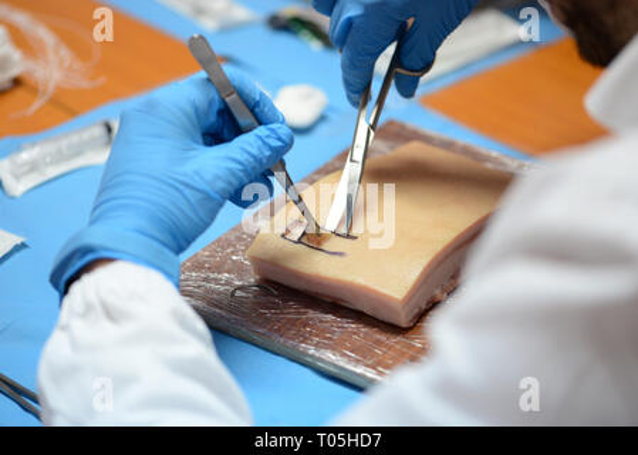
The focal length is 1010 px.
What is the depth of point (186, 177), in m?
0.62
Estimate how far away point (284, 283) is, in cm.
70.4
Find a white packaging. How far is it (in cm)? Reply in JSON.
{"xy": [466, 43], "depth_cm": 104.9}
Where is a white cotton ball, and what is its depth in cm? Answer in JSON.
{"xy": [301, 105], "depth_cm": 89.5}
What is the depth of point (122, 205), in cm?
59.8
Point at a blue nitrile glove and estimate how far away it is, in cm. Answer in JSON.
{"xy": [174, 174], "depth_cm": 61.3}
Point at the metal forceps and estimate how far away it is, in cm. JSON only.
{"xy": [245, 118], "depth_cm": 66.0}
